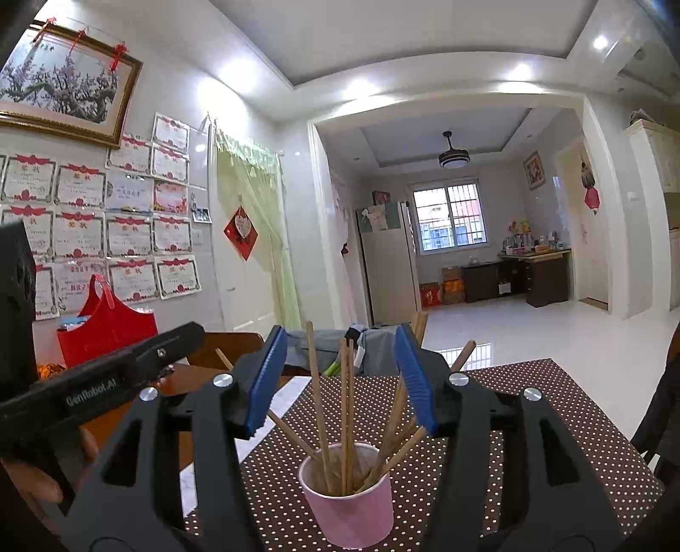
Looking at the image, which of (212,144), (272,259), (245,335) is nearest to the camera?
(245,335)

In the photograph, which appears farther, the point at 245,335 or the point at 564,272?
the point at 564,272

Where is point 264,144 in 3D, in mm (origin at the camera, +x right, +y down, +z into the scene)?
(-671, -1071, 2141)

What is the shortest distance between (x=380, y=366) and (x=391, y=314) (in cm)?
309.4

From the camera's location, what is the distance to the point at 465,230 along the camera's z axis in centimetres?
430.1

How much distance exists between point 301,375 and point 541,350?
7.085 feet

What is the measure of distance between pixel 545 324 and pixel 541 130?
2.629 m

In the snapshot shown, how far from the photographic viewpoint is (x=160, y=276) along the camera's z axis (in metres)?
1.049

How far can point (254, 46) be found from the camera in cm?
128.2

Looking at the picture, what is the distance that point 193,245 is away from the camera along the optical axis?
4.247 ft

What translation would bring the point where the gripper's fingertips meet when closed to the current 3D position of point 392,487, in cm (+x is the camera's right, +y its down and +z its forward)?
(6.7, 24.8, 11.1)

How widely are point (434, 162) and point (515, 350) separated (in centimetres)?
332.9

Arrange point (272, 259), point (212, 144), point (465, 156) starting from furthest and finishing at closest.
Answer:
1. point (465, 156)
2. point (272, 259)
3. point (212, 144)

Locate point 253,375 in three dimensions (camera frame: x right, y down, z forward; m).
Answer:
(-0.029, 0.039, 0.083)

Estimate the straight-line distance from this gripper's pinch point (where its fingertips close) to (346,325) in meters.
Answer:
2.441

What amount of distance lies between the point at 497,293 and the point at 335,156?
3314 mm

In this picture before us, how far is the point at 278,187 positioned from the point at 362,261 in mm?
1816

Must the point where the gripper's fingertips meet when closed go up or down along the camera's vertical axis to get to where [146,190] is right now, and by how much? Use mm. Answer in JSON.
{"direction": "up", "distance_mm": 392}

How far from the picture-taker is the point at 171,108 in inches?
43.66

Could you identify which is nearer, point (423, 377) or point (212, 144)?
point (423, 377)

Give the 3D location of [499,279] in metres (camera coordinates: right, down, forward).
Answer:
(2.658, 0.264, 3.789)

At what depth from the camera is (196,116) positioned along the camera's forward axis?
1.331 metres

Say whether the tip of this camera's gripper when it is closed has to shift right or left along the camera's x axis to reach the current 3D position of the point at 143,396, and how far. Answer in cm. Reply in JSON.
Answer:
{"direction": "left", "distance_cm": 6.6}

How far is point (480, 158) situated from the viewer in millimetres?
3816

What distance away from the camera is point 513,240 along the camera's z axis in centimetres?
379.9

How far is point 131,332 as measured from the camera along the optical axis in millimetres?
672

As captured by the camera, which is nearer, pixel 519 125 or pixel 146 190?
pixel 146 190
